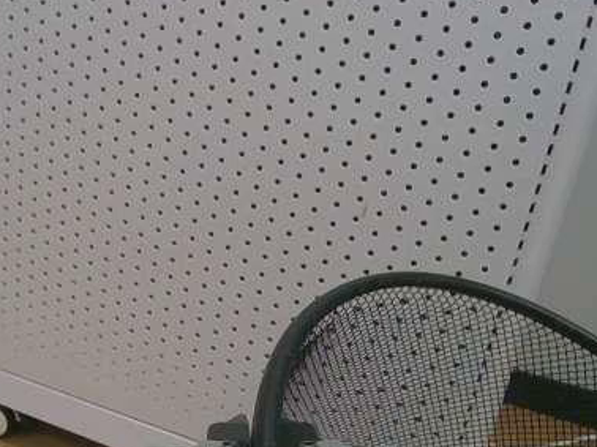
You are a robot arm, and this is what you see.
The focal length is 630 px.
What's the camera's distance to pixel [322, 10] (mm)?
485 millimeters
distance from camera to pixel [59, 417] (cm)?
62.8 centimeters
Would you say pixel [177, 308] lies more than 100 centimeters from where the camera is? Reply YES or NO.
NO
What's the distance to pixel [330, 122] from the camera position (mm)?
497 millimeters
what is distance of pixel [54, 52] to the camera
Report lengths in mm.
559 millimeters
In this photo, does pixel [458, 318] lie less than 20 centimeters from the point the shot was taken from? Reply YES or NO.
NO
